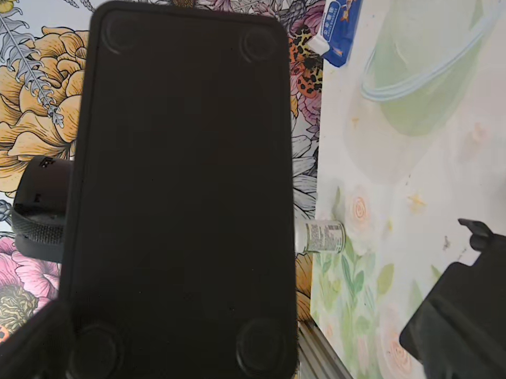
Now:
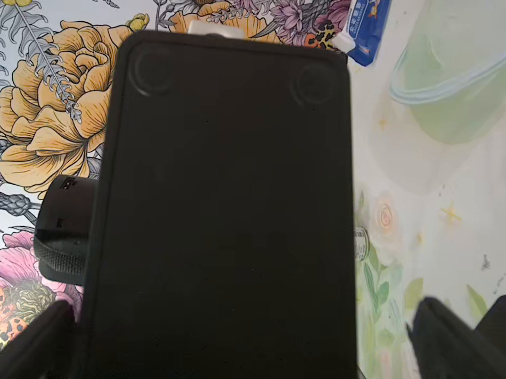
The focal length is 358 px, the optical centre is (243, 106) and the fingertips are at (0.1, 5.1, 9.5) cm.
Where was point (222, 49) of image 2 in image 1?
[183, 16]
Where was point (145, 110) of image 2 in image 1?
[116, 72]
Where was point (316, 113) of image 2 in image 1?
[261, 69]
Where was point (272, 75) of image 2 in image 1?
[225, 36]
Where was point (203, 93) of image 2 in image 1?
[168, 55]
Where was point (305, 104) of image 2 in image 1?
[252, 60]
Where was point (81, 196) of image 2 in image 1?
[59, 173]
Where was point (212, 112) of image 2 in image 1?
[176, 69]
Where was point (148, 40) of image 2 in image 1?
[118, 8]
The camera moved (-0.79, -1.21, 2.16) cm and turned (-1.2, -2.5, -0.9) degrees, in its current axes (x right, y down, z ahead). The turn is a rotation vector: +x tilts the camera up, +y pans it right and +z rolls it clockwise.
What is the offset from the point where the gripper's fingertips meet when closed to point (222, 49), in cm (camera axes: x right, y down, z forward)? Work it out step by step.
Same point in image 1: (183, 16)
Lens distortion: small, but non-square pixels can throw off triangulation
Depth by eye ~ 8.2 cm
Right of the camera = (x - centre x) * depth / focal length = (222 - 243) * 8.2 / 358 = -0.5 cm
Down from the camera = (y - centre y) * depth / focal length = (49 - 106) * 8.2 / 358 = -1.3 cm
From the fingertips = (right, down, depth) - fingertips = (-0.5, -1.3, 8.2) - (0.1, 5.1, 9.5) = (-0.6, -6.4, -1.3) cm
Is that point where the fingertips would close? no
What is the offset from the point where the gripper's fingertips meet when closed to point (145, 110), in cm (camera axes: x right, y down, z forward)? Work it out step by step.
Same point in image 1: (116, 72)
Lens distortion: small
Corrected for the turn = (116, 72) rotated by (1.2, 2.5, 0.9) degrees = (134, 63)
Parallax in y = 63 - 110 = -47 px
Pixels from centre = 63 - 106 = -43 px
Depth = (focal length * move down - pixels from centre * move ahead) / parallax = (358 * (-1.21) - (-43) * 2.16) / (-47) = (-433.18 - (-92.88)) / (-47) = -340.3 / (-47) = 7.2 cm
Right of the camera = (x - centre x) * depth / focal length = (145 - 243) * 7.2 / 358 = -2.0 cm
Down from the camera = (y - centre y) * depth / focal length = (110 - 106) * 7.2 / 358 = 0.1 cm
From the fingertips = (right, down, depth) - fingertips = (-2.0, 0.1, 7.2) - (0.1, 5.1, 9.5) = (-2.1, -5.0, -2.3) cm
Is that point where the fingertips would close? no
